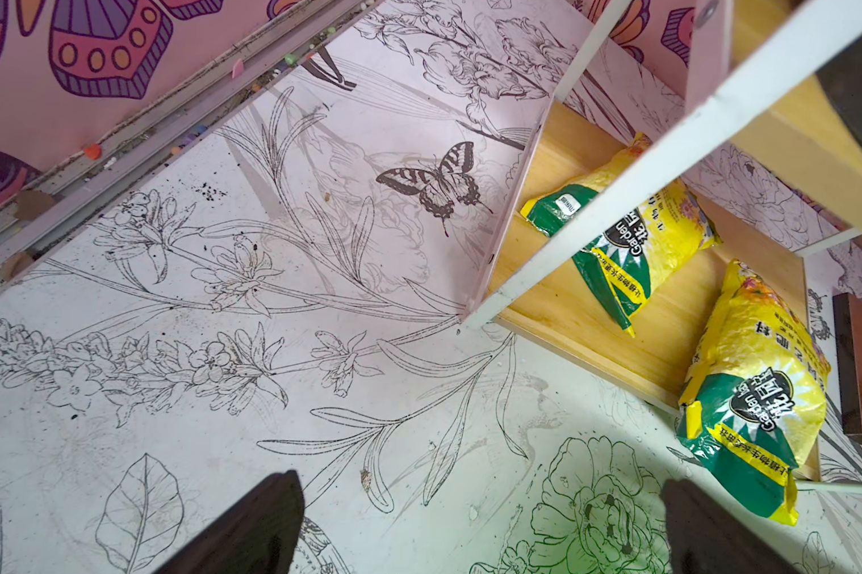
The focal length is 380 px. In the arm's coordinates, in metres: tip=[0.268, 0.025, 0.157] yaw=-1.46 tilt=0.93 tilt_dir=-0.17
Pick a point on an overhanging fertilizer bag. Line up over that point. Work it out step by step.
Overhanging fertilizer bag: pixel (751, 402)
Going straight down, the gripper lands at: (393, 477)
Error right in the picture ≈ 0.209 m
Error up in the picture ≈ 0.038 m
Picture right, in the arm's axes = (cos(yaw), sin(yaw)) = (cos(-1.46), sin(-1.46)) = (0.111, -0.994)
Picture up, in the arm's axes = (-sin(yaw), cos(yaw)) = (0.994, 0.111)
Move = error right × picture right + error up × picture up = 0.209 × (0.111, -0.994) + 0.038 × (0.994, 0.111) = (0.061, -0.204) m
Target = tip + move = (0.268, 0.025) + (0.061, -0.204) = (0.329, -0.179) m
Length of the move = √(0.061² + (-0.204)²) = 0.213 m
Lined up to begin with (within 0.02 m)? 0.213 ≥ 0.02, so no
